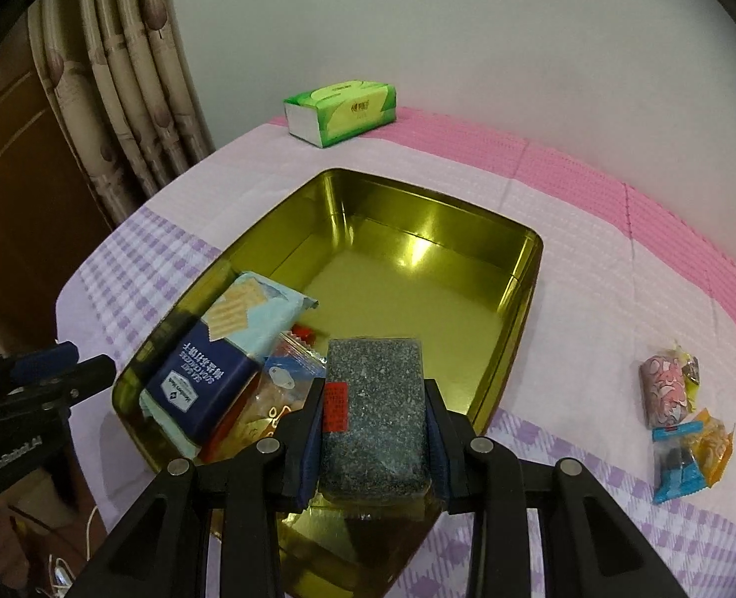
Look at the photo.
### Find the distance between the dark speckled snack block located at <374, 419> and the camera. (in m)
The dark speckled snack block located at <374, 419> sits about 0.091 m away.

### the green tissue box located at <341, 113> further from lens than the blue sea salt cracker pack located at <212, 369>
yes

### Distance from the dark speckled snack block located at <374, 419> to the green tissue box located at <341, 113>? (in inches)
Looks like 13.8 in.

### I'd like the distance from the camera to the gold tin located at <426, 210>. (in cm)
The depth is 20.4 cm.

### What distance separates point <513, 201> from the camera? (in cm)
Around 24.4 cm.

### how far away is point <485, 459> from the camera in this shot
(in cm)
Somewhere near 6.8 cm.

